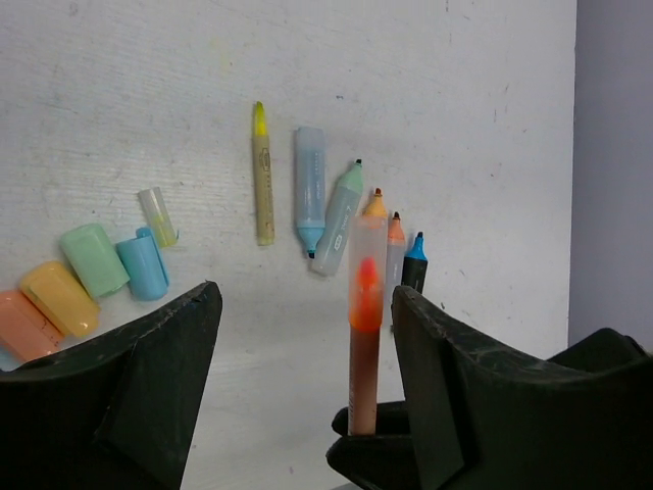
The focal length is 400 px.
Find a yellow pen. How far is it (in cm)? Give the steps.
Location: (261, 140)
Opposite edges: (259, 102), (266, 244)
Size in the image = √((266 − 259)² + (244 − 102)²) = 142 px
Physical size ≈ 10.5 cm
Depth = focal length × physical size ÷ size in the image = 400 × 10.5 ÷ 142 = 29.6 cm
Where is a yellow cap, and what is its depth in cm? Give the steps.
Location: (48, 286)
Opposite edges: (34, 269), (91, 331)
Size in the image = √((91 − 34)² + (331 − 269)²) = 84 px
Physical size ≈ 4.5 cm
Depth = focal length × physical size ÷ size in the image = 400 × 4.5 ÷ 84 = 21.4 cm
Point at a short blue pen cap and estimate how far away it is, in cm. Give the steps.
Location: (139, 252)
Opposite edges: (134, 239), (155, 299)
Size in the image = √((155 − 134)² + (299 − 239)²) = 64 px
Physical size ≈ 3.9 cm
Depth = focal length × physical size ÷ size in the image = 400 × 3.9 ÷ 64 = 24.4 cm
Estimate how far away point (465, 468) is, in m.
0.075
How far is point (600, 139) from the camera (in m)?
0.585
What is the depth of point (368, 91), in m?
0.358
